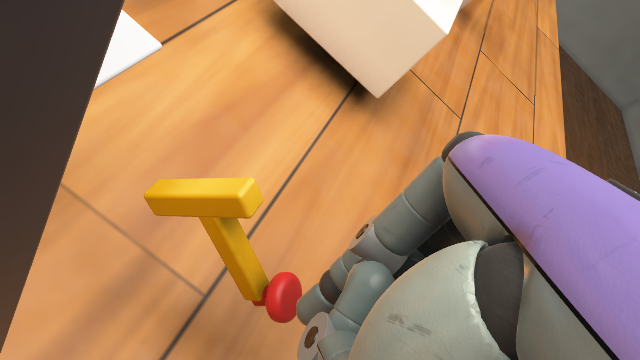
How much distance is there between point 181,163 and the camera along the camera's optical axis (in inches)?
10.00

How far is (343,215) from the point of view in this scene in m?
0.31

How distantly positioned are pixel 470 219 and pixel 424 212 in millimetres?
36

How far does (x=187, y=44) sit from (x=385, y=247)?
22.7cm

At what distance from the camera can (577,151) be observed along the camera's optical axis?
10.313ft

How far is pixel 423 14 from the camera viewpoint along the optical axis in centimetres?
31.5

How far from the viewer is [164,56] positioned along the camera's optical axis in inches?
11.26

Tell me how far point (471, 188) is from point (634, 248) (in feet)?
0.13

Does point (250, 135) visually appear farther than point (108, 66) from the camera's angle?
Yes

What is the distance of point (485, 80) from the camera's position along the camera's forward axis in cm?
59.2

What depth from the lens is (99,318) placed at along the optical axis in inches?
7.55

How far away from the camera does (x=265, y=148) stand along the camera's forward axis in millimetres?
298

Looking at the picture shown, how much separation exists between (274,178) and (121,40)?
143mm

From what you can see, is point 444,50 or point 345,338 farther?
point 444,50

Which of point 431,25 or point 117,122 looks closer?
point 117,122

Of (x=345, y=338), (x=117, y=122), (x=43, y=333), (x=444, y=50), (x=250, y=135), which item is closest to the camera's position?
(x=345, y=338)

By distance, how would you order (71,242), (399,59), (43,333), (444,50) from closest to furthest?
(43,333) → (71,242) → (399,59) → (444,50)

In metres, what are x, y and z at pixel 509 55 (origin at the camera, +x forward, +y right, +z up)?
(0.706, 0.303, 0.199)

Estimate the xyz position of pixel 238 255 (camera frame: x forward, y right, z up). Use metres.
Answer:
(0.181, -0.033, -0.031)

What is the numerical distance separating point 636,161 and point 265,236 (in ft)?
15.09

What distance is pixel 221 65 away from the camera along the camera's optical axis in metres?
0.31

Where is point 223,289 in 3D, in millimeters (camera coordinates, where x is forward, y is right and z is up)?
(231, -51, -57)

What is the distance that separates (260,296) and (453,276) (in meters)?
0.13
